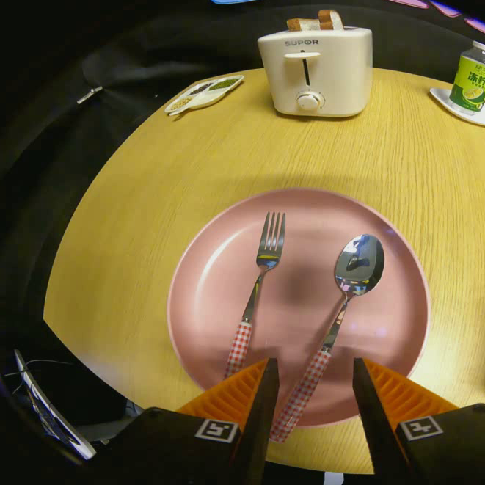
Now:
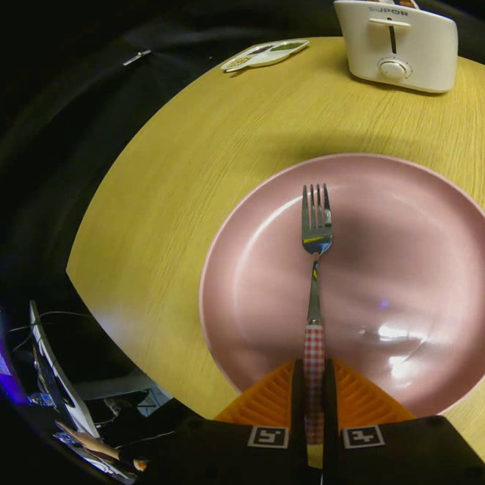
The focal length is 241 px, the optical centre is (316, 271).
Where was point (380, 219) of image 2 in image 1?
[306, 239]
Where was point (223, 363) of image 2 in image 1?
[197, 378]
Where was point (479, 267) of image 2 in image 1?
[400, 264]
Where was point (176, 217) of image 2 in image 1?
[138, 259]
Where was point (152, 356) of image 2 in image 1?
[135, 387]
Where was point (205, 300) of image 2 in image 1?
[173, 326]
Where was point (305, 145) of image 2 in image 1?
[239, 185]
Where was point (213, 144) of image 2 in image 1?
[163, 190]
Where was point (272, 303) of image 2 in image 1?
[229, 321]
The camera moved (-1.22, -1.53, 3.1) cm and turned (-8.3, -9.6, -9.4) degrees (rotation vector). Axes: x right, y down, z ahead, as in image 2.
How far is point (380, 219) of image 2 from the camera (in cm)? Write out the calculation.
Match in image 1: (306, 239)
Lens distortion: too large to triangulate
Depth by eye ~ 15.8 cm
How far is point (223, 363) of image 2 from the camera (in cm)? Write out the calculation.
Match in image 1: (197, 378)
Lens distortion: too large to triangulate
Depth by eye ~ 14.2 cm
